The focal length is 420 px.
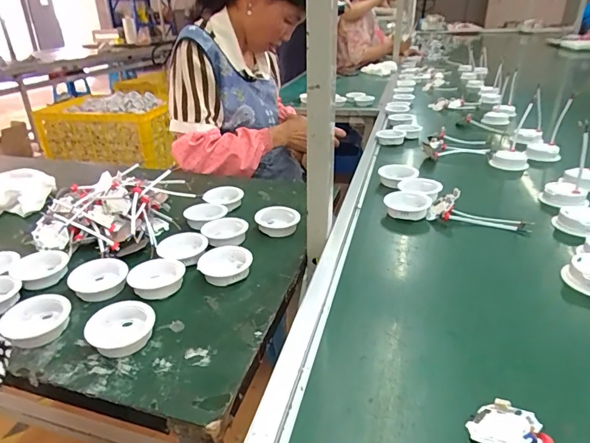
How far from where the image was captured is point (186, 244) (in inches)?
26.43

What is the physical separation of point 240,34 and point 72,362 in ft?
3.08

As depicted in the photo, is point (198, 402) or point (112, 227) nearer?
point (198, 402)

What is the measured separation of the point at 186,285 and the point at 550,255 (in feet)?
1.70

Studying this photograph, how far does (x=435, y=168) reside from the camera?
3.351 feet

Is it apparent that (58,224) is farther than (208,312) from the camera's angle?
Yes

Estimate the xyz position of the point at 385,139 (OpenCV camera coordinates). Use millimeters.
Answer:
(244, -221, 1161)

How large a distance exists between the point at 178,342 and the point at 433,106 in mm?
1491

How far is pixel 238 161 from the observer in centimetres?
103.9

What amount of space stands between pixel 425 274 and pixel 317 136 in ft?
0.77

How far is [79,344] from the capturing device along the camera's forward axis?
1.573 ft

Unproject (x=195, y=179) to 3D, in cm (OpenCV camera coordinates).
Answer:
(-22.5, -9.4, 95.1)

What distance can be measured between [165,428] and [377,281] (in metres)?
0.32

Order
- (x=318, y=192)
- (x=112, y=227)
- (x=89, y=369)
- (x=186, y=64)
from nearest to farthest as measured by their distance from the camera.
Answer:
(x=89, y=369) < (x=318, y=192) < (x=112, y=227) < (x=186, y=64)

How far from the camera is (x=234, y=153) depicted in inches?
40.84

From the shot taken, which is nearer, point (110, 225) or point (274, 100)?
point (110, 225)

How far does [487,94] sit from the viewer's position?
2051 millimetres

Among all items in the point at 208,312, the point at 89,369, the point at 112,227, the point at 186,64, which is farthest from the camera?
the point at 186,64

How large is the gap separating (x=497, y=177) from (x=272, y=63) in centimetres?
74.5

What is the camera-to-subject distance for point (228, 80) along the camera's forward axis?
109.7cm

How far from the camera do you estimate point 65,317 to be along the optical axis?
19.93 inches

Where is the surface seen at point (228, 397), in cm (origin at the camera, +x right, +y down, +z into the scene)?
(-6.5, 16.9, 40.6)

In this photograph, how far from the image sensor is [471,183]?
968 millimetres
